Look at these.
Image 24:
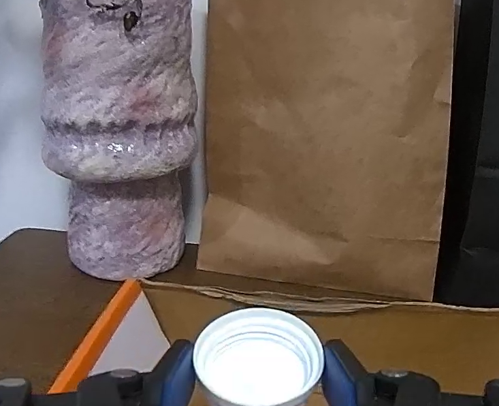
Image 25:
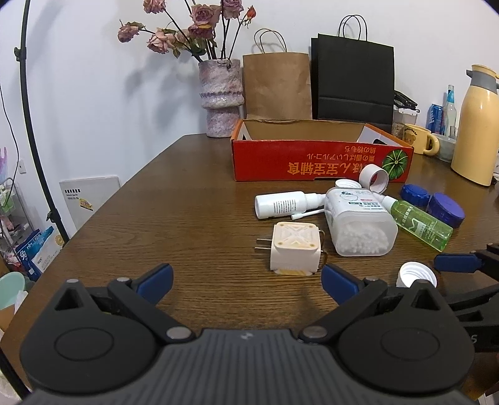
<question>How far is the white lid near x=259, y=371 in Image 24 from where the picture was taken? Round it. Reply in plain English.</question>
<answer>It's roughly 14 cm from the lens.</answer>
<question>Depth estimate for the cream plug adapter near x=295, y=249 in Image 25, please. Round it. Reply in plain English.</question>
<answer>Estimated at 19 cm.</answer>
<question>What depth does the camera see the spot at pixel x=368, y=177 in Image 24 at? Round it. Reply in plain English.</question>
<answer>It's roughly 40 cm from the lens.</answer>
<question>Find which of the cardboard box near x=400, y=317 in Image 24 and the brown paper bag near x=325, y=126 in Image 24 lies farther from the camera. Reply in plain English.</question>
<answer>The brown paper bag.</answer>
